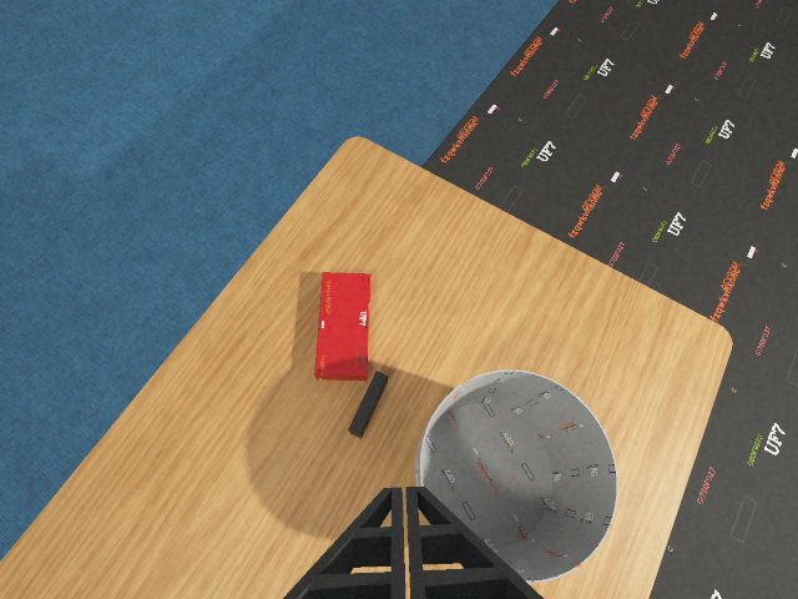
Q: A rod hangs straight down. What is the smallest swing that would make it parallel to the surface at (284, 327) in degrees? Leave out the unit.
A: 90
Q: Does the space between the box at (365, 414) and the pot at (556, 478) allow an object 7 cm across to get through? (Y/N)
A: N
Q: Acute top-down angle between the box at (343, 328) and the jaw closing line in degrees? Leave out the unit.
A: 87
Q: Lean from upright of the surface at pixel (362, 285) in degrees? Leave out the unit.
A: 90
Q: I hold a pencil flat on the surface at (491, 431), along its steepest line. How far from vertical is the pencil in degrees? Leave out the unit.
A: 90
